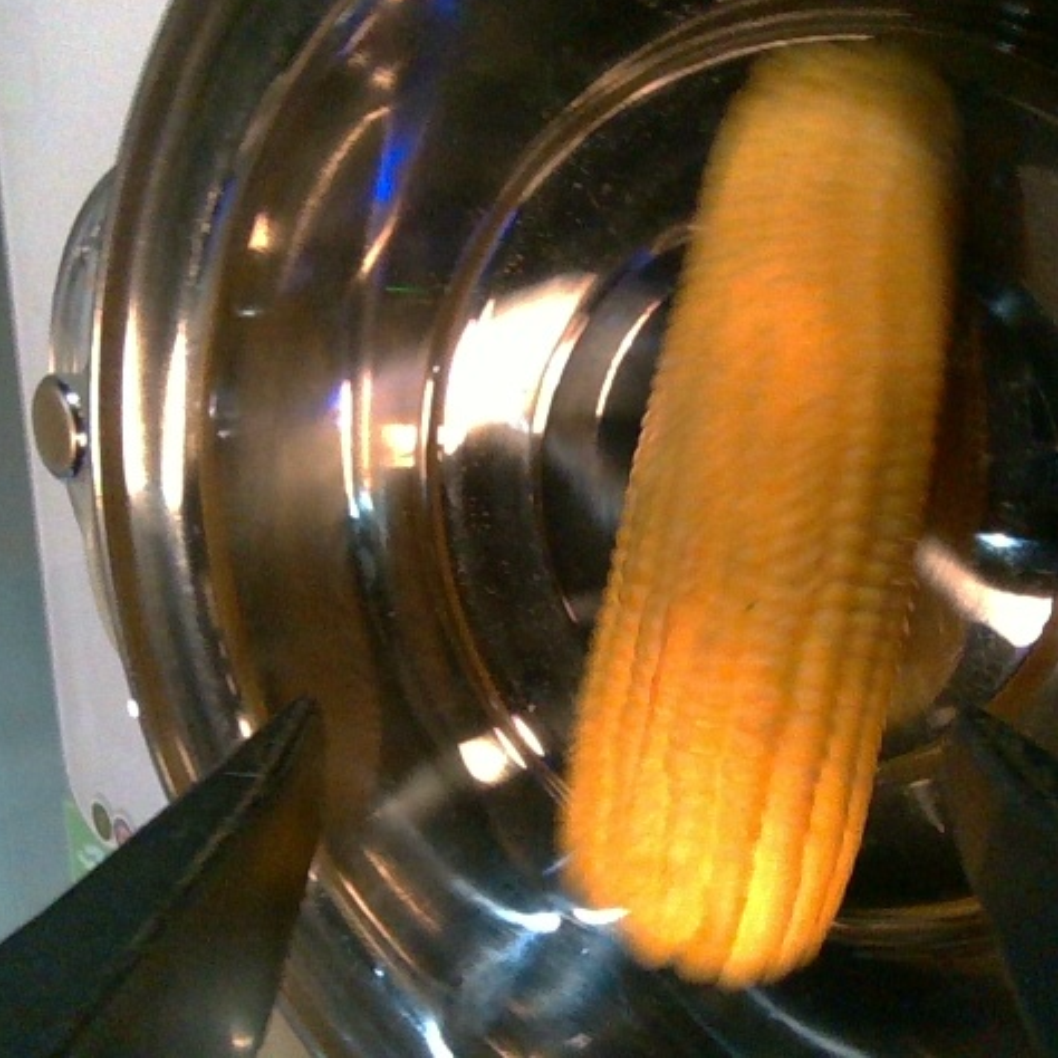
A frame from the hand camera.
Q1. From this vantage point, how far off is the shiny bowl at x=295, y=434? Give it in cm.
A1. 21.9 centimetres

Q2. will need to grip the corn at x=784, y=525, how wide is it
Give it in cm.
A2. 4.7 centimetres

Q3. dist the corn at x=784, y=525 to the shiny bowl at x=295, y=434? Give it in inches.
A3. 5.2 inches

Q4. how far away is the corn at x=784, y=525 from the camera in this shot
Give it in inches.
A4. 5.4 inches

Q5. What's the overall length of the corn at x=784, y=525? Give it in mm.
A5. 158 millimetres

